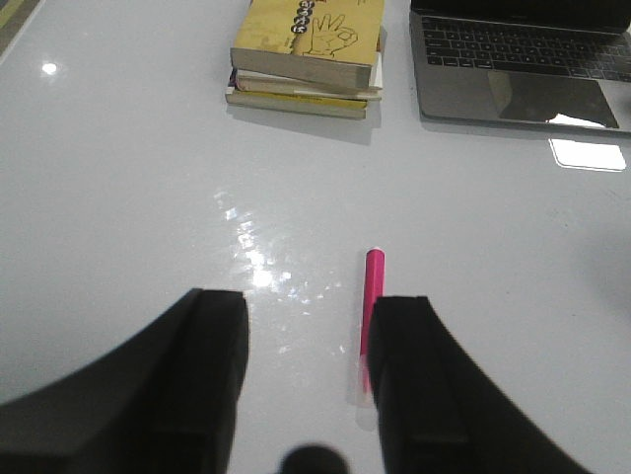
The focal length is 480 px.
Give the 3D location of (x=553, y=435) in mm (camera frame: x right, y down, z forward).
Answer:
(169, 157, 347)

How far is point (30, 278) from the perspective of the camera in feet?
1.278

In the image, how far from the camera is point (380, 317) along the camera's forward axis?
4.17 inches

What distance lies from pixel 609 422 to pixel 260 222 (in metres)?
0.313

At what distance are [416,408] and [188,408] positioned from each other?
37mm

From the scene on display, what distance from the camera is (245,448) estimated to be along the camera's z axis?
12.85 inches

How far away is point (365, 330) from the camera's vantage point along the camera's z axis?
1.247 ft

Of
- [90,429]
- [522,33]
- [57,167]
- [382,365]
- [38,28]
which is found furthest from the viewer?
[522,33]

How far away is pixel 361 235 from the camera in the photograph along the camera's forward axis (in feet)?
1.442

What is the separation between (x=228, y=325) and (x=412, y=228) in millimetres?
363

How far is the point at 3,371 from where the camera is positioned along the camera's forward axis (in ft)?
1.131

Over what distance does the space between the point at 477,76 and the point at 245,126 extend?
0.929ft

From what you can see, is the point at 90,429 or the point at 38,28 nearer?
the point at 90,429

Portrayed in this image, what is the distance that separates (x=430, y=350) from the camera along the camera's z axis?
3.72 inches

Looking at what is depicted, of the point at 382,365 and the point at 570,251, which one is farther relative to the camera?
the point at 570,251

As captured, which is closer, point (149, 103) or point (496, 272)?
point (496, 272)

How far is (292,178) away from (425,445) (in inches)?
16.16

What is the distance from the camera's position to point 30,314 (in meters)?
0.371

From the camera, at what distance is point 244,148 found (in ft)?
1.625

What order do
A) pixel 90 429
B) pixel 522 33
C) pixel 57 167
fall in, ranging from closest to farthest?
1. pixel 90 429
2. pixel 57 167
3. pixel 522 33

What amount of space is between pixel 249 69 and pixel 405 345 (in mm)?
456

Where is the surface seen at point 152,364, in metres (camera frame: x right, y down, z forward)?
(-0.027, 0.025, 0.081)

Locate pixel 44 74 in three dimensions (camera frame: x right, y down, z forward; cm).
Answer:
(-30.1, -15.5, 54.1)
